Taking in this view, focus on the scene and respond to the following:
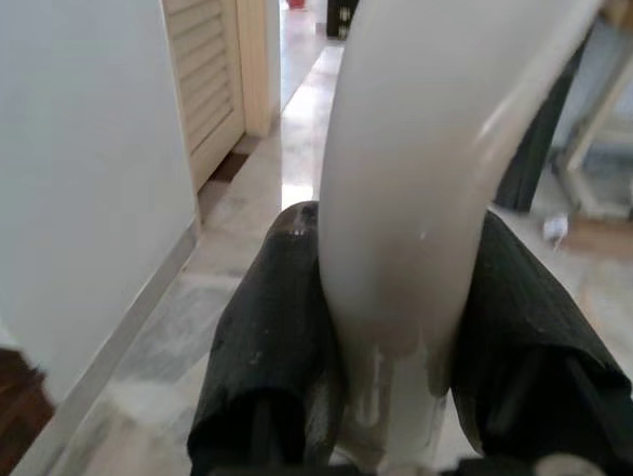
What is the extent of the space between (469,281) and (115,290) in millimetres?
949

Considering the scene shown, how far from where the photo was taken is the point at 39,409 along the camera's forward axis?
75.5 cm

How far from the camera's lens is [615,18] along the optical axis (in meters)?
1.04

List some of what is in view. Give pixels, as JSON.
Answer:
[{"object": "pale dustpan handle", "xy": [415, 166]}]

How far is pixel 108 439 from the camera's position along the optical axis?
0.84 meters

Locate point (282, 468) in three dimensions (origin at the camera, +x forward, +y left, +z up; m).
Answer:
(0.081, 0.006, -0.042)

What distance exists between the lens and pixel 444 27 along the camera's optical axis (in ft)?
0.27

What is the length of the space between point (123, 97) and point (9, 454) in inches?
24.67

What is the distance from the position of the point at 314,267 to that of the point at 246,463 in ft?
0.12

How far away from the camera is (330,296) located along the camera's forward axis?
0.06 m

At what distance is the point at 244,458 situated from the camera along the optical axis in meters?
0.08

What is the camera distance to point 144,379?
0.93 meters

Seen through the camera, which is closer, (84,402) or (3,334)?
(3,334)

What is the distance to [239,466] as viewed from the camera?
82 millimetres

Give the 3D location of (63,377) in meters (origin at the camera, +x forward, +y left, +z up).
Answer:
(0.796, 0.447, -0.244)

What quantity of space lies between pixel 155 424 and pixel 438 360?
92.5cm

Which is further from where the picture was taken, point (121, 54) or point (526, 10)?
point (121, 54)

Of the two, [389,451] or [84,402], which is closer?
[389,451]
